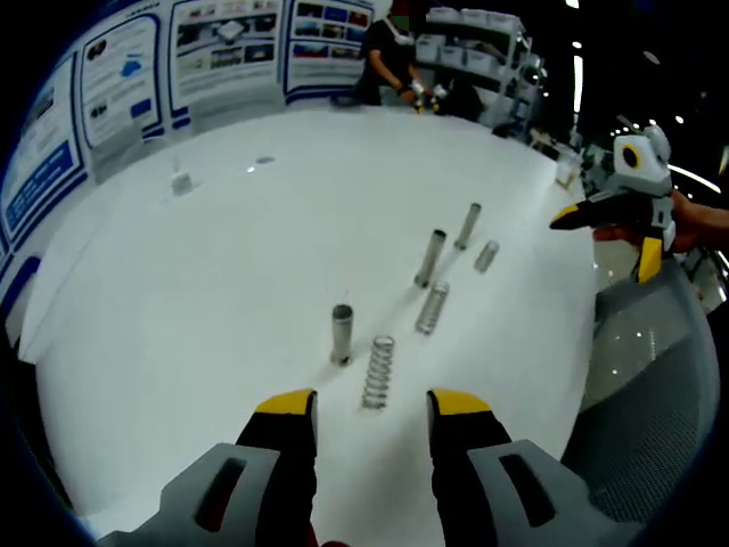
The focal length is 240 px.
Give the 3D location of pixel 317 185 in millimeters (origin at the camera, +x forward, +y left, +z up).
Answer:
(337, 76, 140)

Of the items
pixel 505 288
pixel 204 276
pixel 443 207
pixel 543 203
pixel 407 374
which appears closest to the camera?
pixel 407 374

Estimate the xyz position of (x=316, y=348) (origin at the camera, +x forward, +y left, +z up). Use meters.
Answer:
(0.170, 0.038, -0.051)

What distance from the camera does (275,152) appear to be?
0.439 m

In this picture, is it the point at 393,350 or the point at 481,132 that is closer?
the point at 393,350

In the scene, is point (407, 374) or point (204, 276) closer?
point (407, 374)

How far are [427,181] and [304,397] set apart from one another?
0.393m

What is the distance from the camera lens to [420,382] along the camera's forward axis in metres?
0.160

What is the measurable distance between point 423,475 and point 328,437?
2.62 inches

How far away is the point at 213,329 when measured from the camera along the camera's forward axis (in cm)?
16.6

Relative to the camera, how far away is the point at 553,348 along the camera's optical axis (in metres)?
0.184

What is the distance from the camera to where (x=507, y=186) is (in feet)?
1.507

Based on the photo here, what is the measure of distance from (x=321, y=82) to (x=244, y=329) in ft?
8.338

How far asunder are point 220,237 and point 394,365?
0.762 feet

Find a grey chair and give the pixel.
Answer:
(649, 389)

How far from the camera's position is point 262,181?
33.7 centimetres

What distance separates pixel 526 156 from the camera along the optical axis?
855 mm

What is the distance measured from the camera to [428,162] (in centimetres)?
47.0
